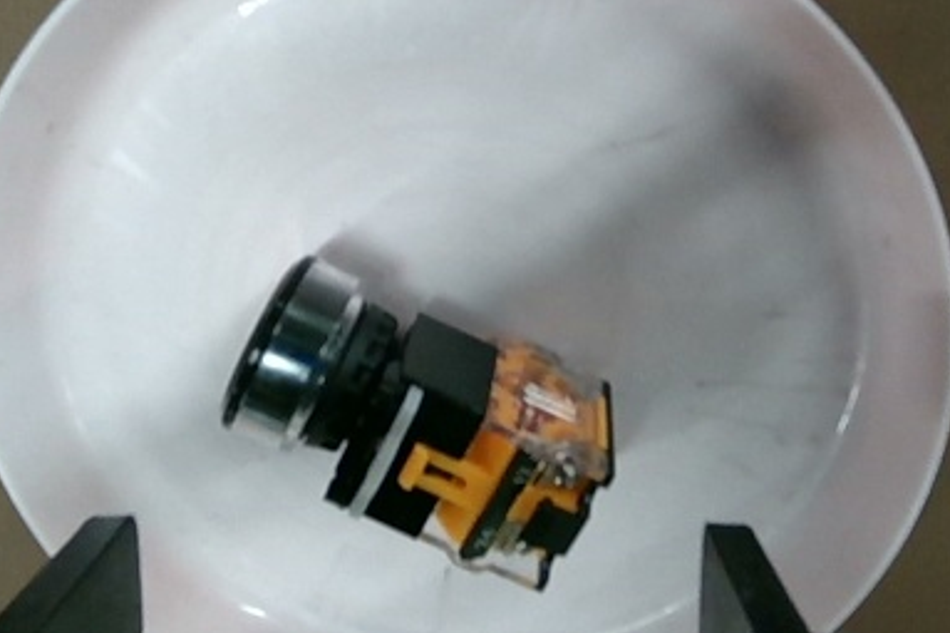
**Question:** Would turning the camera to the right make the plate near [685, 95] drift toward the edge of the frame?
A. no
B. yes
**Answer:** A.

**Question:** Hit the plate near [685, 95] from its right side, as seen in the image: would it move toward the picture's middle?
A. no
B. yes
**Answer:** B.

